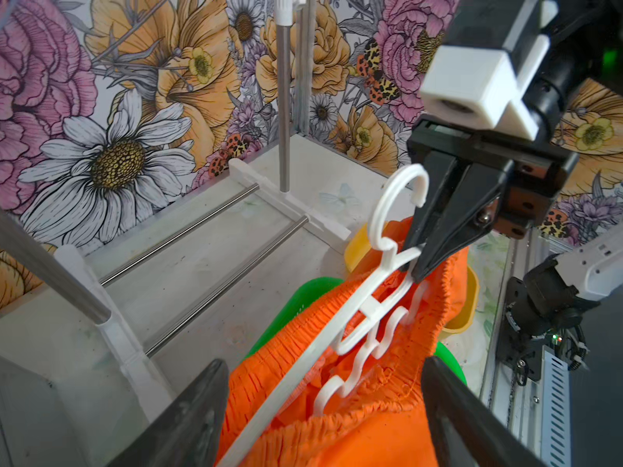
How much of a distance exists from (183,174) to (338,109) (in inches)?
19.75

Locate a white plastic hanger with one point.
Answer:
(367, 311)

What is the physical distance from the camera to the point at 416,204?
0.14 m

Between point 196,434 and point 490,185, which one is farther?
point 490,185

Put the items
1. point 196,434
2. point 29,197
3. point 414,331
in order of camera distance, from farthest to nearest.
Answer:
1. point 29,197
2. point 414,331
3. point 196,434

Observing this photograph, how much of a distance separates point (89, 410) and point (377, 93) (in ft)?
2.81

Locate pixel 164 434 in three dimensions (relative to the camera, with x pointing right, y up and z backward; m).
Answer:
(-0.035, -0.045, -0.067)

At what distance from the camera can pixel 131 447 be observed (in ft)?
0.21

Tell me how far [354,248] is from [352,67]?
1.722ft

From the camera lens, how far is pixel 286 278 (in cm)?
53.8

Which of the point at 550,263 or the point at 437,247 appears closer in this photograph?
the point at 437,247

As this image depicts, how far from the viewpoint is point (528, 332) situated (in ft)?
1.52

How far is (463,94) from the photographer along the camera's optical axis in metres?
0.11

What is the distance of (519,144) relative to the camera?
0.490ft

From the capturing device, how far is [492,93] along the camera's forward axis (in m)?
0.10

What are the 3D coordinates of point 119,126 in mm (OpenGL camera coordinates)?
(-351, 185, -503)

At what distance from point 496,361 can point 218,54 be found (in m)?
0.81

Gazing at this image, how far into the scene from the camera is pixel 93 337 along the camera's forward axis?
45.1 centimetres
